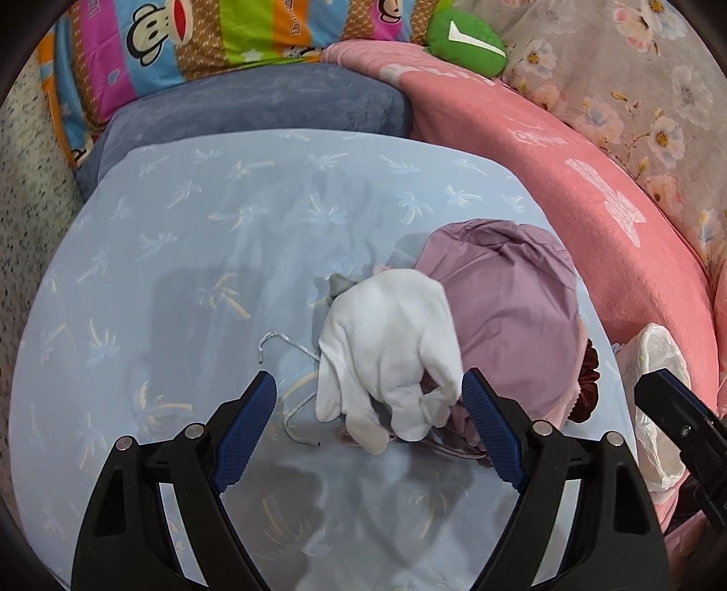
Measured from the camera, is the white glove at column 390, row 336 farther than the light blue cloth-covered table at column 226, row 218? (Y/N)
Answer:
N
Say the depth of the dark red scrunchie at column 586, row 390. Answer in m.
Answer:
0.166 metres
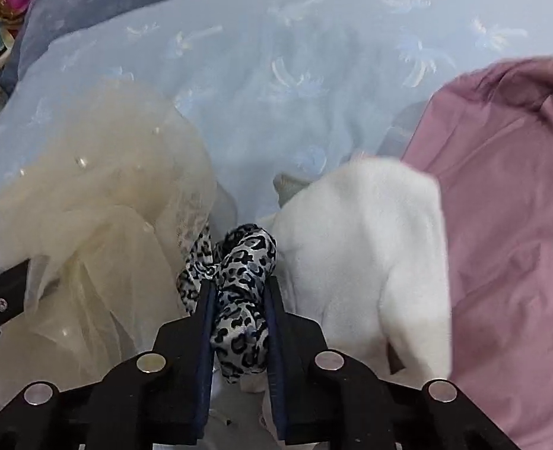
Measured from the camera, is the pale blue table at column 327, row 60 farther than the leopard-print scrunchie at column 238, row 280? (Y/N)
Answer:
Y
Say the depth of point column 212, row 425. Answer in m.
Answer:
0.138 metres
